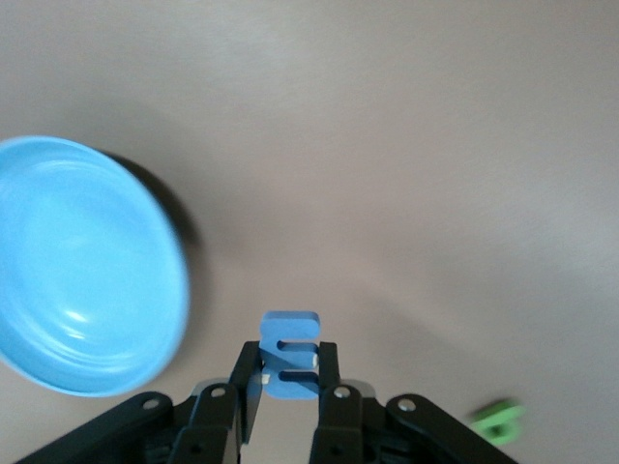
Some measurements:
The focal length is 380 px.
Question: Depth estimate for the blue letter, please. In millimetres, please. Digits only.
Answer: 143

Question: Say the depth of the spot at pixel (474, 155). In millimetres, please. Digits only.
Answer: 233

